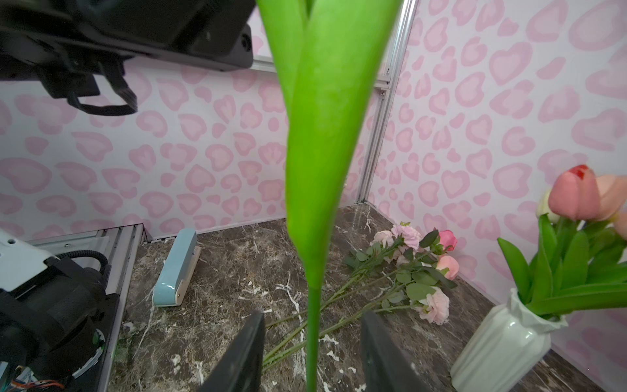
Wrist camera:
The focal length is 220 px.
1. If the photo were read like a map with north at the top, which of the white vase or the blue stapler would be further north?
the blue stapler
2. Tap the white vase on its side nearest the blue stapler. Does it scoot left or right as the camera sees it?
right
3. To set a cup at the far left of the pair in the image, next to which object should it go, the white vase or the blue stapler?
the blue stapler
4. Scanning the photo from top to bottom, which of the blue stapler or the white vase would you reach last?
the white vase
